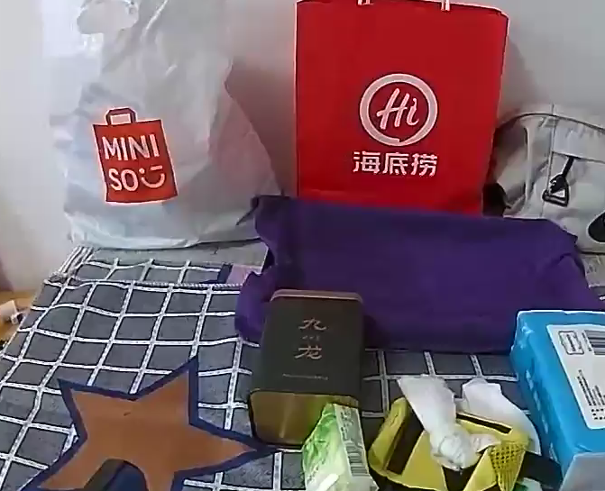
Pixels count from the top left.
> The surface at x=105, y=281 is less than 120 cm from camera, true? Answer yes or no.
Yes.
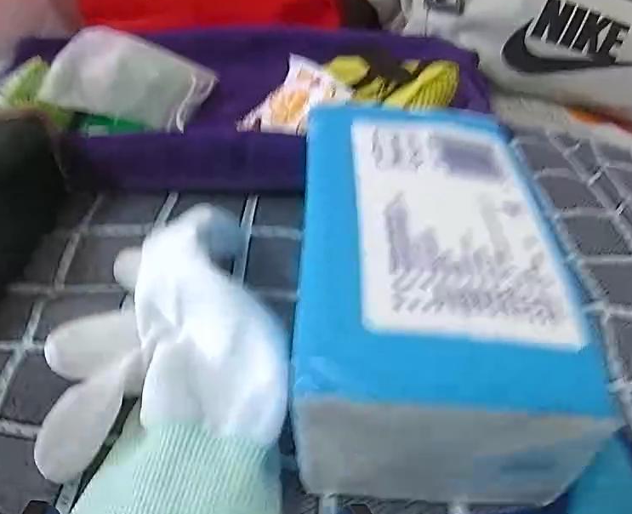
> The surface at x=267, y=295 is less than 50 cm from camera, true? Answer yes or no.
Yes.
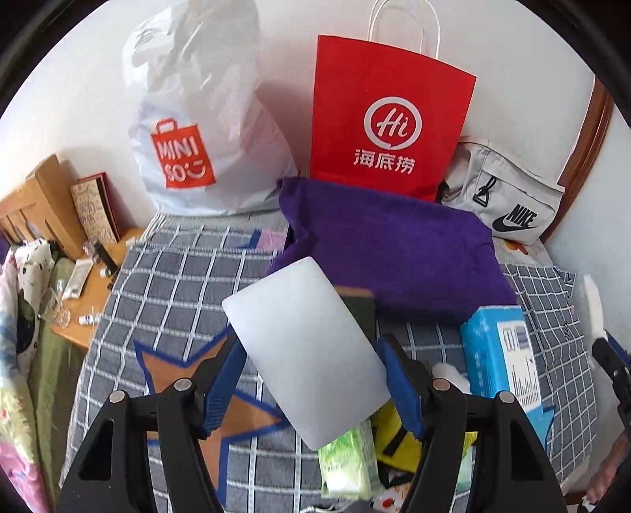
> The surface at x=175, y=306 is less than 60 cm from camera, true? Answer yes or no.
Yes.
